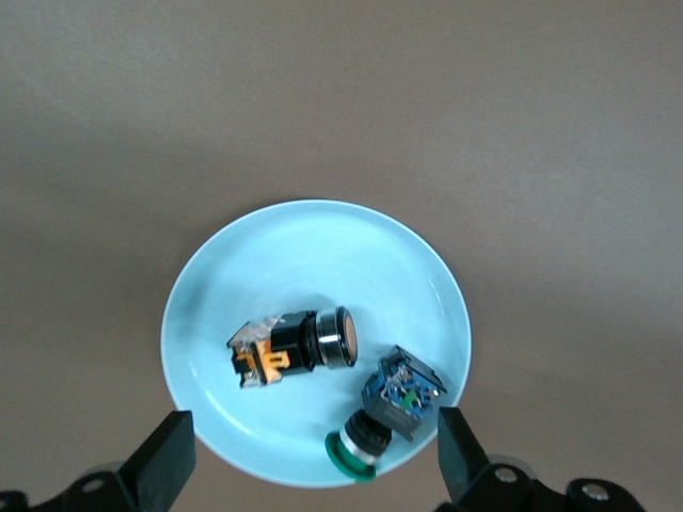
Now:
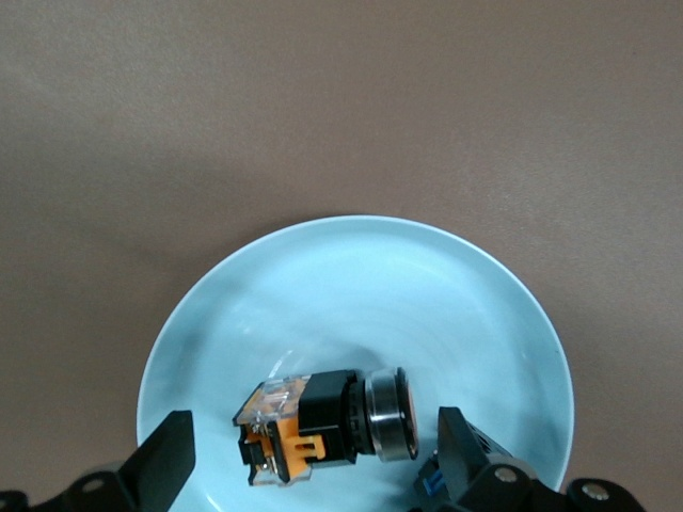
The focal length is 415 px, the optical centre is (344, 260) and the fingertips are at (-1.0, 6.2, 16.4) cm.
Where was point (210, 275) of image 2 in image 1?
[207, 245]
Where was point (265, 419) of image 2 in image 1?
[248, 342]
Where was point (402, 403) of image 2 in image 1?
[340, 329]
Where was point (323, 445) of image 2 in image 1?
[288, 358]
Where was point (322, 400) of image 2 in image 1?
[286, 330]
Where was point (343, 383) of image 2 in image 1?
[302, 318]
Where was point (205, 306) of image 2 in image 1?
[205, 266]
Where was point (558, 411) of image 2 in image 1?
[462, 336]
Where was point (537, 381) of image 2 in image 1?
[447, 315]
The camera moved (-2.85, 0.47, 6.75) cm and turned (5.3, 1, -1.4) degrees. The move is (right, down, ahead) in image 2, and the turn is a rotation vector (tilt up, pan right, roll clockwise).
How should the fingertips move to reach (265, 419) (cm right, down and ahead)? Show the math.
Same point in image 1: (248, 342)
Lens distortion: small
Corrected for the turn = (248, 342) rotated by (-5.3, -1, 1.4) degrees = (236, 381)
Parallax in y = 381 - 419 = -38 px
Pixels from centre = 381 - 260 = 121 px
Depth = (focal length * move down - pixels from centre * move ahead) / parallax = (415 * 0.47 - 121 * 6.75) / (-38) = (195.05 - 816.75) / (-38) = -621.7 / (-38) = 16.4 cm
Right of the camera = (x - centre x) * depth / focal length = (265 - 344) * 16.4 / 415 = -3.1 cm
Down from the camera = (y - centre y) * depth / focal length = (419 - 260) * 16.4 / 415 = 6.3 cm
From the fingertips = (right, down, depth) - fingertips = (-3.1, 6.3, 16.4) - (-1.0, 6.2, 16.4) = (-2.1, 0.1, 0.0) cm
Between the fingers? maybe
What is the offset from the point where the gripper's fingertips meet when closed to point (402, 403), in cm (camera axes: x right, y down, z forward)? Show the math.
Same point in image 1: (340, 329)
Lens distortion: small
Corrected for the turn = (340, 329) rotated by (-5.3, -1, 1.4) degrees = (330, 369)
Parallax in x = 330 - 402 = -72 px
Pixels from centre = 330 - 344 = -14 px
Depth = (focal length * move right - pixels from centre * move ahead) / parallax = (415 * (-2.85) - (-14) * 6.75) / (-72) = (-1182.75 - (-94.5)) / (-72) = -1088.25 / (-72) = 15.1 cm
Right of the camera = (x - centre x) * depth / focal length = (402 - 344) * 15.1 / 415 = 2.1 cm
Down from the camera = (y - centre y) * depth / focal length = (403 - 260) * 15.1 / 415 = 5.2 cm
From the fingertips = (right, down, depth) - fingertips = (2.1, 5.2, 15.1) - (-1.0, 6.2, 16.4) = (3.1, -1.0, -1.3) cm
Between the fingers? maybe
